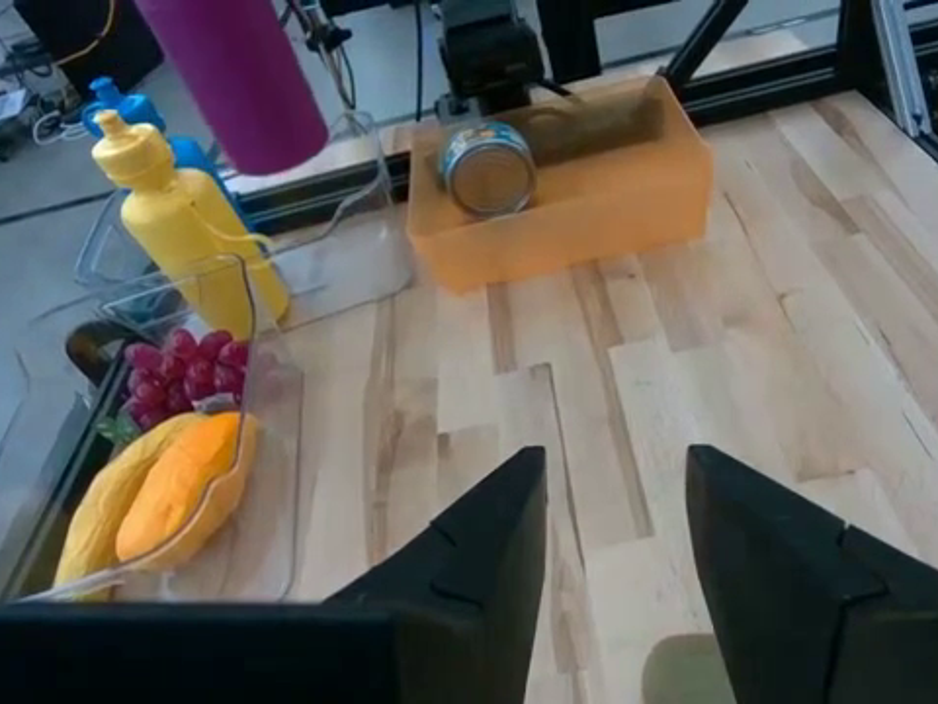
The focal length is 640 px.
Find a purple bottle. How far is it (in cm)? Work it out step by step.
Position in the image: (219, 36)
Edge pixels: (193, 97), (288, 41)
Size in pixels = √((288 - 193)² + (97 - 41)²) = 110 px
Real size ≈ 6.6 cm
Distance = focal length × real size / size in pixels = 640 × 6.6 / 110 = 38.4 cm
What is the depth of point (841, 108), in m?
0.635
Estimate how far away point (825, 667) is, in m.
0.063
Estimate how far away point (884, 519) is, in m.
0.345
